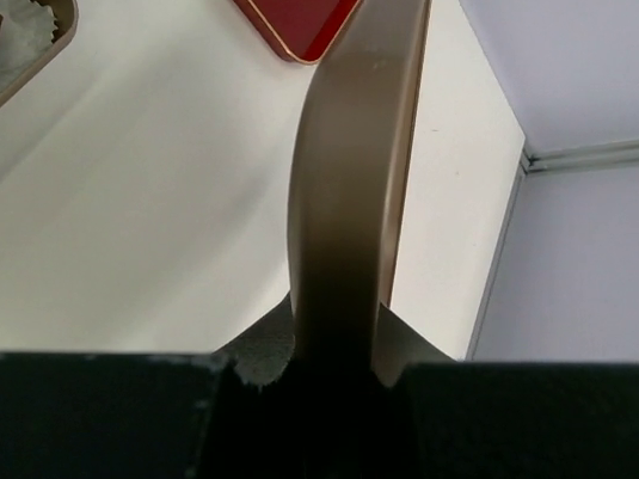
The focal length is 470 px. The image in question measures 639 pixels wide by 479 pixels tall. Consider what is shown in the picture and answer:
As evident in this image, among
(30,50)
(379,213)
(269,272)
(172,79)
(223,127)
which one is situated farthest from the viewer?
(269,272)

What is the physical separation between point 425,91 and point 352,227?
0.51 meters

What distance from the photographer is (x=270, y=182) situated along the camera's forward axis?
1.212 feet

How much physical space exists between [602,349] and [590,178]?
29.6 centimetres

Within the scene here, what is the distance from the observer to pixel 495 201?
0.66 m

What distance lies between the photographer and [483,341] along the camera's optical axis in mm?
625

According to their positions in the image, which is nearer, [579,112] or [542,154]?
[579,112]

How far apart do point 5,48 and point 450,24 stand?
19.86 inches

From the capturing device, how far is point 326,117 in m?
0.06

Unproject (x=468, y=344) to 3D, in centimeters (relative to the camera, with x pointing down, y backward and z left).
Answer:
(13.4, -59.3, -19.1)

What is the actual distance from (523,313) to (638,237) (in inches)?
7.52

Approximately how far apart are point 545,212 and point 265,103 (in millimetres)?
571

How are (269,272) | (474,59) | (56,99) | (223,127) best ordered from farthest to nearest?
(474,59)
(269,272)
(223,127)
(56,99)

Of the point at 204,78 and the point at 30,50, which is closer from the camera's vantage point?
the point at 30,50

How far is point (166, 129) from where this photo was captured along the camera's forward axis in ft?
1.01

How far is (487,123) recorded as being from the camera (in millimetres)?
645

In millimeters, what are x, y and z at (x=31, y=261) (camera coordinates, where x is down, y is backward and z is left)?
(11, -255, 153)

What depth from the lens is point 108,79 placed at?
282 mm

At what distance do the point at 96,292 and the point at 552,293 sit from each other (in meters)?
0.61

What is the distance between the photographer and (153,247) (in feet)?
0.99

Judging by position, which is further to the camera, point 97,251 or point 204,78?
point 204,78

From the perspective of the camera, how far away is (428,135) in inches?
20.95

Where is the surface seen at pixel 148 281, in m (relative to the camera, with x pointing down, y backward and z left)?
(0.026, -0.300, 0.107)
